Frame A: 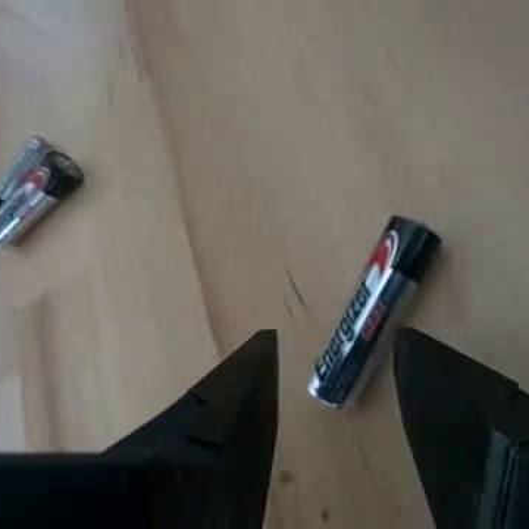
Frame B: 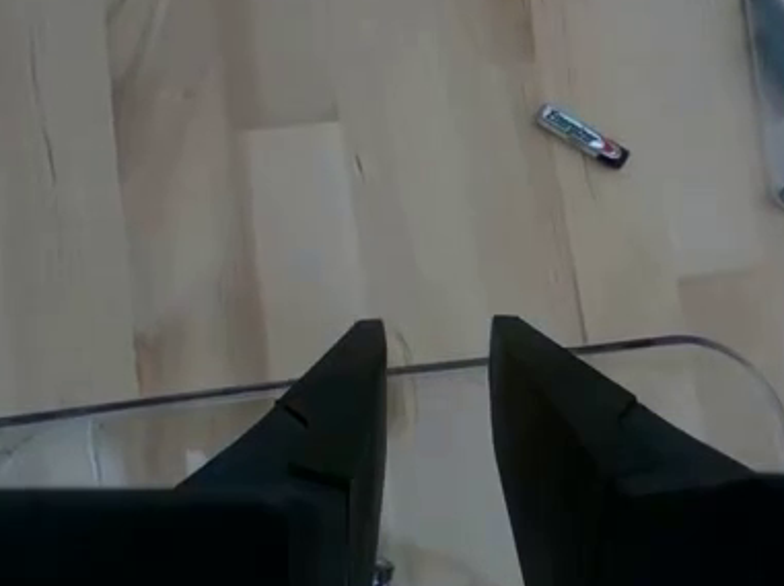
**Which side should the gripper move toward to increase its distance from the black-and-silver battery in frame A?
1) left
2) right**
2

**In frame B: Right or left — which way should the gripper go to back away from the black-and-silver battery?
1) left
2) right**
1

